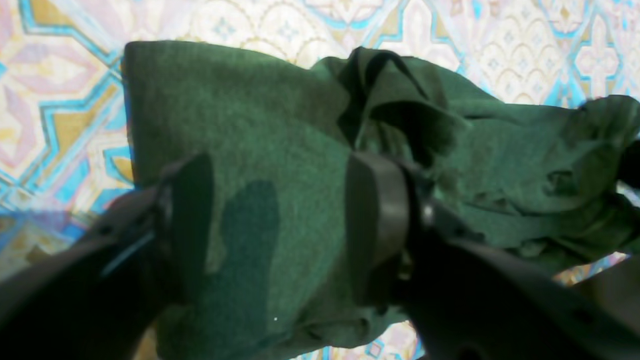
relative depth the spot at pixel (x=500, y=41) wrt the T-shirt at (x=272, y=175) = 139 millimetres
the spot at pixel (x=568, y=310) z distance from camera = 60 millimetres
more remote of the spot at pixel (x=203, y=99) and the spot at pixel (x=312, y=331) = The spot at pixel (x=312, y=331)
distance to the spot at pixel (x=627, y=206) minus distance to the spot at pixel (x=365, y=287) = 281 millimetres
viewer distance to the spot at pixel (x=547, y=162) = 317 millimetres
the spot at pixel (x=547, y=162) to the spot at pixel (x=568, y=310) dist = 300 millimetres
